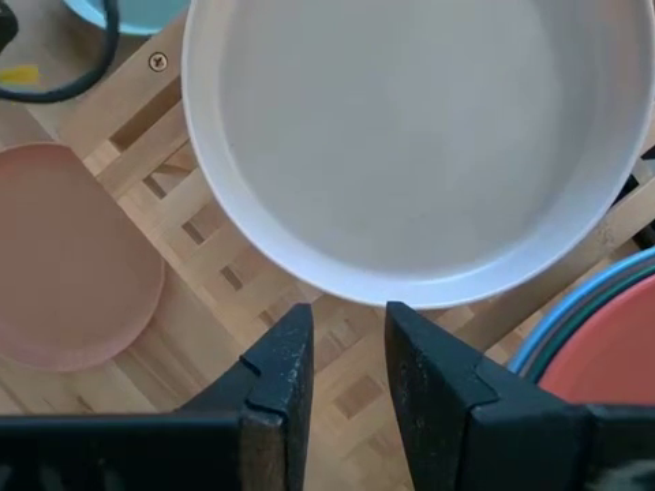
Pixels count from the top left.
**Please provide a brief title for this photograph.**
Gripper Above Assorted Dishes

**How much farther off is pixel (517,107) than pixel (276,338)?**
Approx. 0.116 m

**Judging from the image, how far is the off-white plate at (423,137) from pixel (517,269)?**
Approx. 0.070 m

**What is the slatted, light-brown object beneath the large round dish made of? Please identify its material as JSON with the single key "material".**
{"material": "wood"}

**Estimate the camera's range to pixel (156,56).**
Approx. 0.192 m

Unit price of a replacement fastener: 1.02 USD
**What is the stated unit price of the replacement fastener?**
The stated unit price of the replacement fastener is 1.02 USD.

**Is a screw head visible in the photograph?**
Yes, it is.

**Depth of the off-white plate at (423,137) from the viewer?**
Approx. 0.199 m

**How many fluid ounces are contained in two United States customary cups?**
Two United States customary cups contain 16 fluid ounces.

